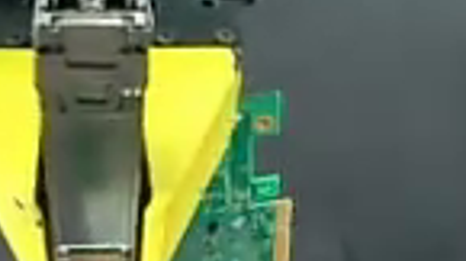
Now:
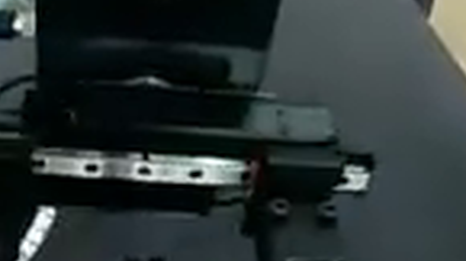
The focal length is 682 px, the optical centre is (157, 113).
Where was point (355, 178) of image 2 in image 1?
out of view
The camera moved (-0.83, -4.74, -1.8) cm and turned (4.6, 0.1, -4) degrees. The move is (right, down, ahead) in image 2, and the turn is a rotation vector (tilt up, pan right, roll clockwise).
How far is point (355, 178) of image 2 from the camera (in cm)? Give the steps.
In image 1: out of view, so can't triangulate
Depth by eye ≈ 19.3 cm
